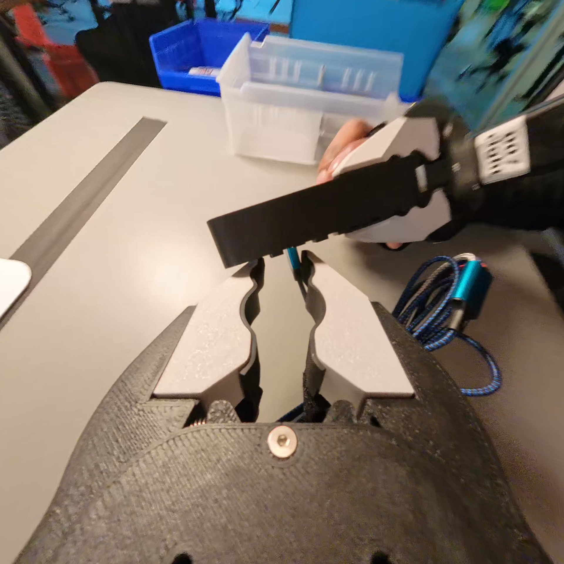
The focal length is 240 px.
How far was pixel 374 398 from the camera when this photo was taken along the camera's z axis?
0.06 m

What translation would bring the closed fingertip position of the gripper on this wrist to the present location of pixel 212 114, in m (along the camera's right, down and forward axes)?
(-0.136, -0.310, 0.308)

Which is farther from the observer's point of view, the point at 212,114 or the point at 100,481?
the point at 212,114

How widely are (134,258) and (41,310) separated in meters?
0.09

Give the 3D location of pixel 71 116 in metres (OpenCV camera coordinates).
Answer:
(-0.368, -0.290, 0.414)

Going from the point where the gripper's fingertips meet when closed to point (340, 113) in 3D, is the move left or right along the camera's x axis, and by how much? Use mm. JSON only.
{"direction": "right", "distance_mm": 80}

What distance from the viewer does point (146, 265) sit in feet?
0.86

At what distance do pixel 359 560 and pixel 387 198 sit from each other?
0.397ft

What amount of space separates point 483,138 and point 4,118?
2.90 meters

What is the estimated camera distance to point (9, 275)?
238 millimetres

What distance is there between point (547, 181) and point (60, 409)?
1.781 feet

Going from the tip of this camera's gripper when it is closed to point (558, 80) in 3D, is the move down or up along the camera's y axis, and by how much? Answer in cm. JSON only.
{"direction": "up", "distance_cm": 39.2}

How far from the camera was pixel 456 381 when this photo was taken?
22.1 cm

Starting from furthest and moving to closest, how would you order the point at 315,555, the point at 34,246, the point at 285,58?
the point at 285,58 > the point at 34,246 > the point at 315,555

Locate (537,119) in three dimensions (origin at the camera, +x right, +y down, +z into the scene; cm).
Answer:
(17.0, -10.8, 15.8)

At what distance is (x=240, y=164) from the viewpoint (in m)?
0.38

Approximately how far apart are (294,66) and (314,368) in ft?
1.83

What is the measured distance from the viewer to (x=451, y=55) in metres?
3.86

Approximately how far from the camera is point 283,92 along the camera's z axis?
0.30 meters

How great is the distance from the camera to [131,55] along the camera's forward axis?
156.2cm

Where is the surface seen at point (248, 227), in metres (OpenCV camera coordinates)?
(-0.015, -0.024, 0.106)

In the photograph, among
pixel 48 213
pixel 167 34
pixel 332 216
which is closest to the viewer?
pixel 332 216

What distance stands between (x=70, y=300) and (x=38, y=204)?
0.540 feet

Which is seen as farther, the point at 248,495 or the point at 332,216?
the point at 332,216

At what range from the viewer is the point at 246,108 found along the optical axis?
32.8cm

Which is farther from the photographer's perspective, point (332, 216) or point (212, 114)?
point (212, 114)

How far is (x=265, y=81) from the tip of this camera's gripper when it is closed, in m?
0.48
